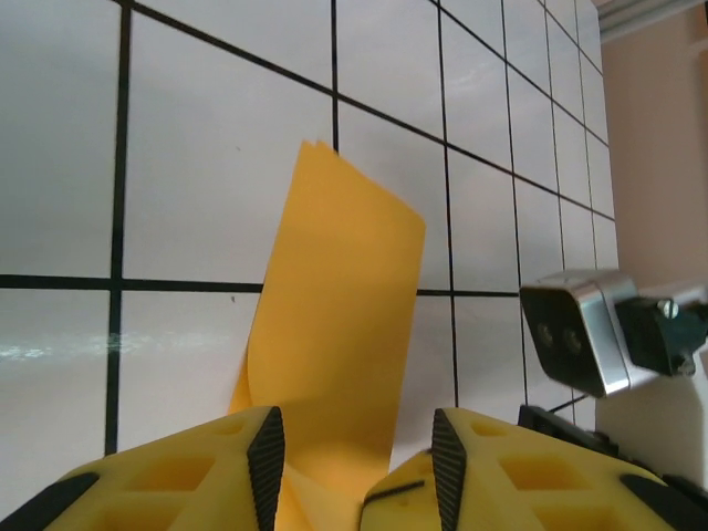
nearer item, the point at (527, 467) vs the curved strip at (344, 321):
the point at (527, 467)
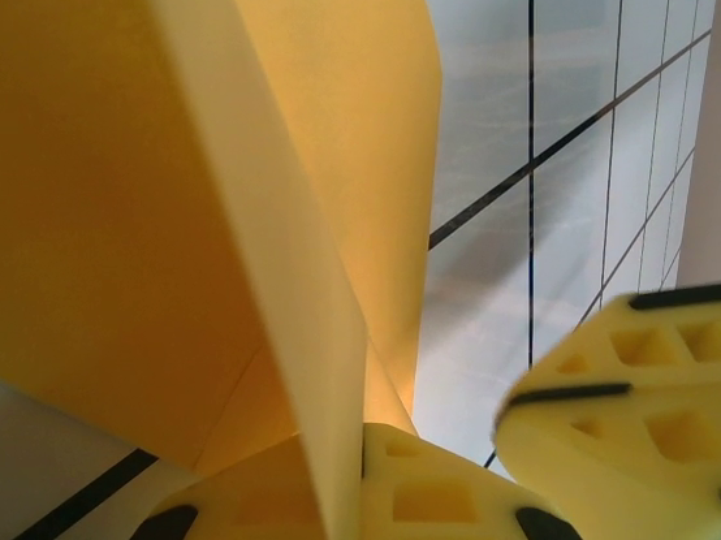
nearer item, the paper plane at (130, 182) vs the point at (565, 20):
the paper plane at (130, 182)
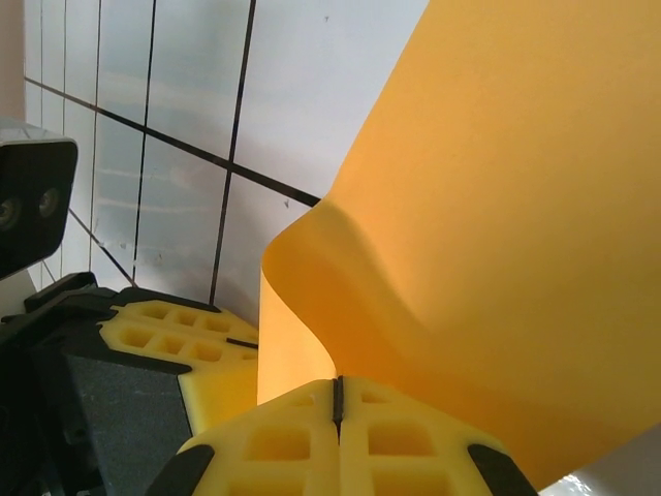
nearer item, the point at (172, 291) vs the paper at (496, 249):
the paper at (496, 249)
